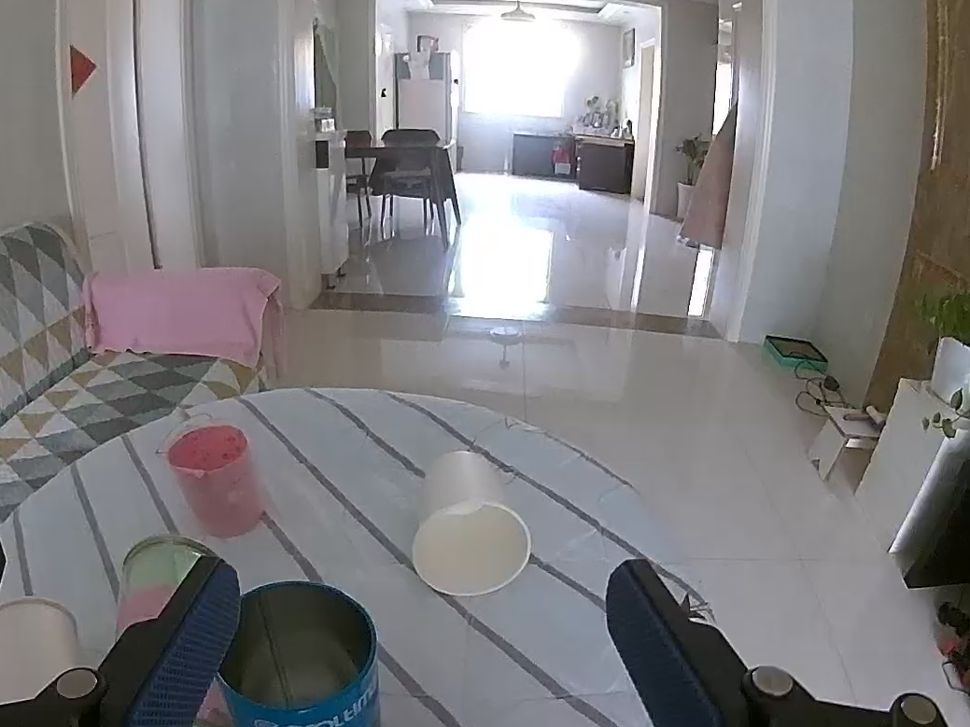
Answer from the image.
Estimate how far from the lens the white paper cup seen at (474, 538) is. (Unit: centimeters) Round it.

34 cm

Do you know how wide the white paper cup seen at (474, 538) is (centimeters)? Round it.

6 cm

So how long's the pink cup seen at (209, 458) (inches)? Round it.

3 in

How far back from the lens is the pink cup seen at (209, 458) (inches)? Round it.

16 in

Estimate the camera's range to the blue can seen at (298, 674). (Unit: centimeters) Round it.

22 cm

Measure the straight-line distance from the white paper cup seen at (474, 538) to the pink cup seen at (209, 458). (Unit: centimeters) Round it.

20 cm

